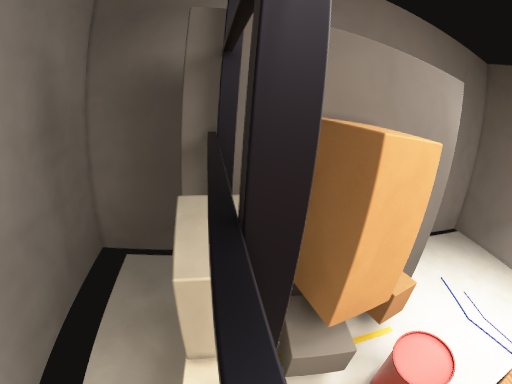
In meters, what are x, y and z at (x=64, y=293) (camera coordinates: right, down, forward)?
(-1.374, 0.728, 1.291)

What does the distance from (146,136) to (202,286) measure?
1.641 metres

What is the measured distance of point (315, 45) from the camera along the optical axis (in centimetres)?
22.5

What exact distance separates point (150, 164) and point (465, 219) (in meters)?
4.347

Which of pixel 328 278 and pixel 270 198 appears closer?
pixel 270 198

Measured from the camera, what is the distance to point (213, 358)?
0.700 metres

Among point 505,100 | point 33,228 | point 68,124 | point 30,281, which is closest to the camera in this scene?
point 30,281

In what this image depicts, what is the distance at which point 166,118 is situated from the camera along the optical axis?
1.836 meters

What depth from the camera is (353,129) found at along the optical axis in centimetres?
84.5

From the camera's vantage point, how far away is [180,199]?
39.42 inches

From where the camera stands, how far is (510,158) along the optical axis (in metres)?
2.062

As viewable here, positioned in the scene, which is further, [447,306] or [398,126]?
[447,306]

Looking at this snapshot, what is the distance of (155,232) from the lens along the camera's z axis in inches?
85.49

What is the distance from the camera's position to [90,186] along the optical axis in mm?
1877

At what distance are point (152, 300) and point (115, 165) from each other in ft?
3.794

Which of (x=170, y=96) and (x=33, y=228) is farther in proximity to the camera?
(x=170, y=96)

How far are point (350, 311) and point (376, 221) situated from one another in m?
0.505

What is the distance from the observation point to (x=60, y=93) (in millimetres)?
1232

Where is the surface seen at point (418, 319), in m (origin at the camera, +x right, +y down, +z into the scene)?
(1.316, 1.033, 1.510)

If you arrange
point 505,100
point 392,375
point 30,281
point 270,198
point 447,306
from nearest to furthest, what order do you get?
point 270,198, point 392,375, point 30,281, point 447,306, point 505,100

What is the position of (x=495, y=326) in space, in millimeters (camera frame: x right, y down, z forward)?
(2162, 1214, 1223)

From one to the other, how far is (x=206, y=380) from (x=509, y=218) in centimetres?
392.0

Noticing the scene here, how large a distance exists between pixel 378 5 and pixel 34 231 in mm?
3347
